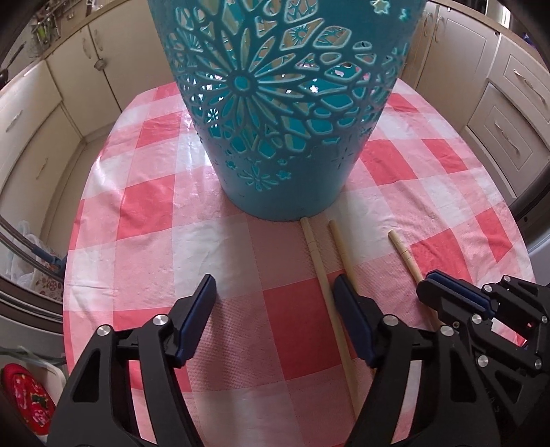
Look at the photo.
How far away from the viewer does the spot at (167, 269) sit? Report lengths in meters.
0.128 meters

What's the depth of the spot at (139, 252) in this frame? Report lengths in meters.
0.133 meters

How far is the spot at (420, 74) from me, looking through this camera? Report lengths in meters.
0.599 meters

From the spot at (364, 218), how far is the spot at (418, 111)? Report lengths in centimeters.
24.3 centimeters

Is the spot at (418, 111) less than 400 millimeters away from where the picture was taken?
Yes

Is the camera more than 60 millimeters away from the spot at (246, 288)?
Yes

